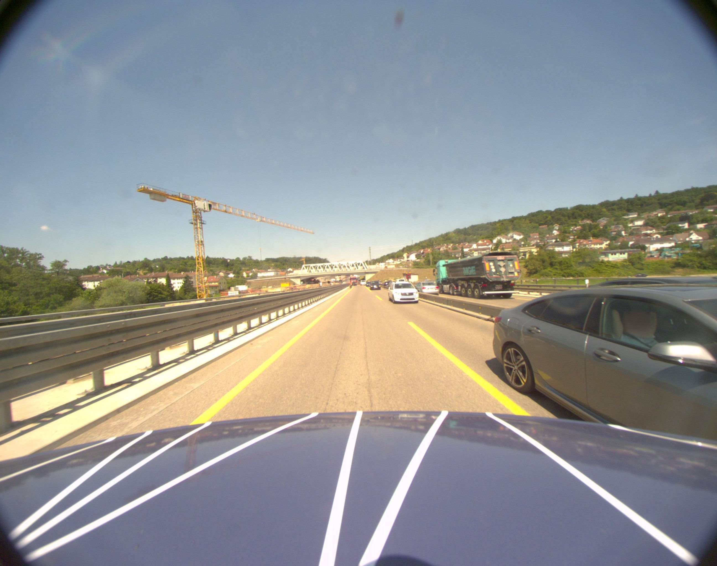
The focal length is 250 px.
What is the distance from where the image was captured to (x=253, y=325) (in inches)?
396

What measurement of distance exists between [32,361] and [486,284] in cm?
1947

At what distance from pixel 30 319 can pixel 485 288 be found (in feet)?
164

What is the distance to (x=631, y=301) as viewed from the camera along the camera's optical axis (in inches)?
125

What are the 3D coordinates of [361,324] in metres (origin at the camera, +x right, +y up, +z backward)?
(0.07, -1.53, -10.11)

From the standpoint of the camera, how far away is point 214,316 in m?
6.23

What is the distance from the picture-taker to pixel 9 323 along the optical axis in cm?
2824

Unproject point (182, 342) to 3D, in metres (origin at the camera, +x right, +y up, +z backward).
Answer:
(-3.66, -1.17, -5.19)

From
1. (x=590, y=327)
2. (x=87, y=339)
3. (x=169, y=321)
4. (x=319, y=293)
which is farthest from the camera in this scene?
(x=319, y=293)

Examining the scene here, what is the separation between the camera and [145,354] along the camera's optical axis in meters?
4.30

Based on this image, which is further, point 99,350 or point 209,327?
point 209,327

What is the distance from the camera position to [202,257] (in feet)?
224

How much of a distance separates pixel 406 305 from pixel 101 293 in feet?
329

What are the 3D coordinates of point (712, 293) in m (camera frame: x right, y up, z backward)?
(5.45, -0.13, -3.89)

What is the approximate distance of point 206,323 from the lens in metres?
5.89

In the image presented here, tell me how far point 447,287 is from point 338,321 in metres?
17.1

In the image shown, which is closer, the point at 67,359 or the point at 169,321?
the point at 67,359

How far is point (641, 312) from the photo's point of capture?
10.0 ft

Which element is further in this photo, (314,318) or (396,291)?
(396,291)

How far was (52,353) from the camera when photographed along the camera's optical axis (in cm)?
297

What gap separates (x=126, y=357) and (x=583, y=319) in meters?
6.83

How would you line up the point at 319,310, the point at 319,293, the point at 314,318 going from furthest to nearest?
the point at 319,293, the point at 319,310, the point at 314,318

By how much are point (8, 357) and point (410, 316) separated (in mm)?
10812
